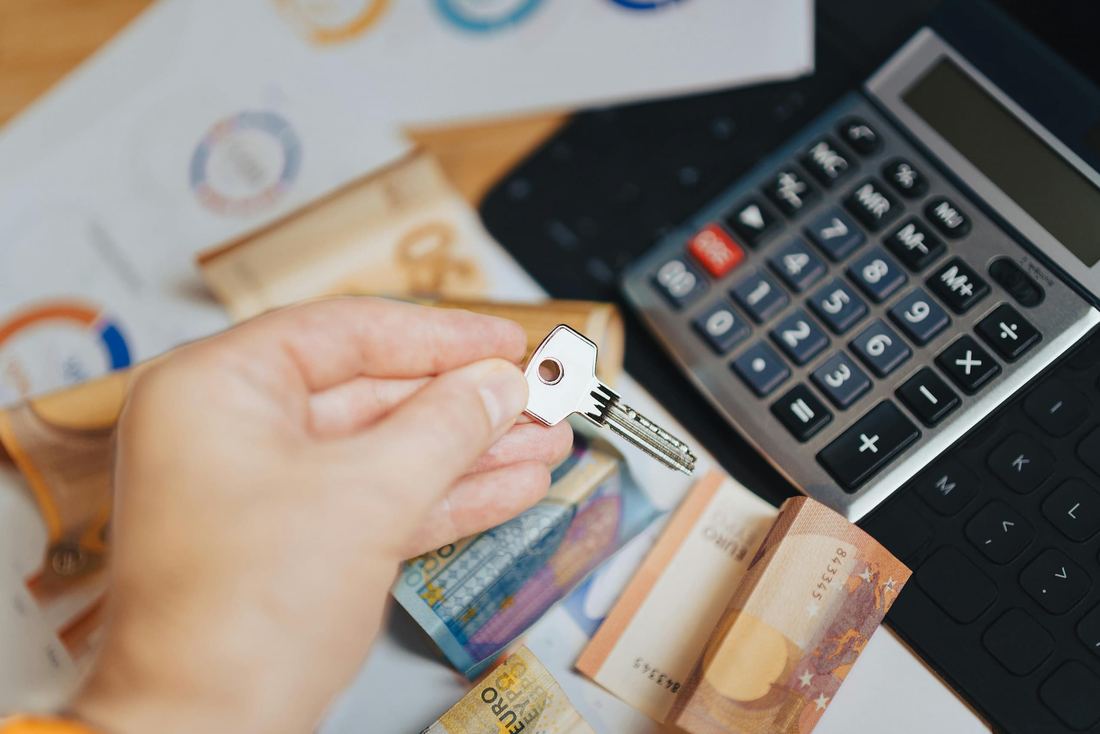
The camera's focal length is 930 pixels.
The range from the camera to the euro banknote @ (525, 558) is 25.3 centimetres.
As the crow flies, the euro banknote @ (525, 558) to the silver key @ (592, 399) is 5.0 centimetres.
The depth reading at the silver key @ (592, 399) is 23.6 centimetres.
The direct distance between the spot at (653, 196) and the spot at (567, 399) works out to 8.7 centimetres.
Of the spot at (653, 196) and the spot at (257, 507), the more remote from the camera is the spot at (653, 196).
